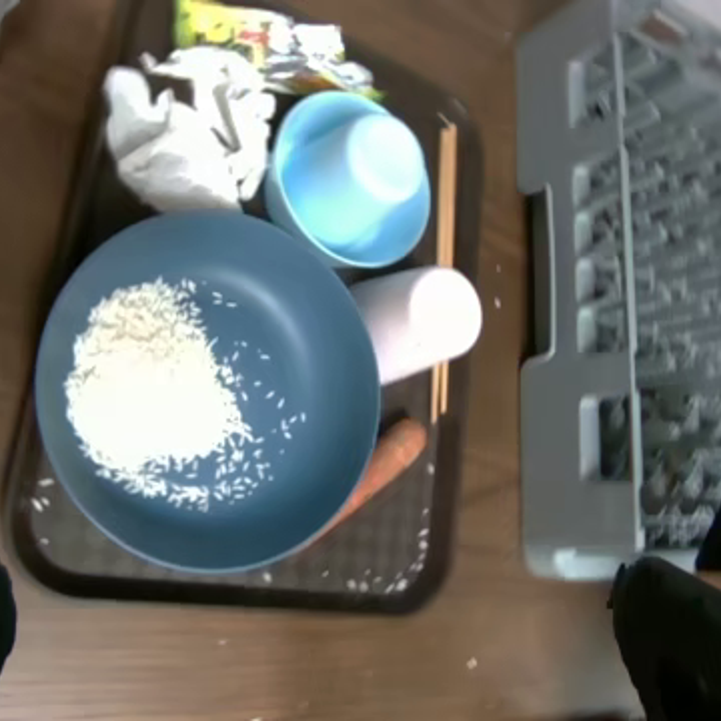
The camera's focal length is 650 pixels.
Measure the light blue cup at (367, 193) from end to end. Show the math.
True size ≈ 11.7 cm
Endpoints: (280, 128), (421, 234)
Size in the image = √((421 - 280)² + (234 - 128)²) = 176 px
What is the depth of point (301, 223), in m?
0.412
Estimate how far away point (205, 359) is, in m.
0.403
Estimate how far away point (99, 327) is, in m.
0.367
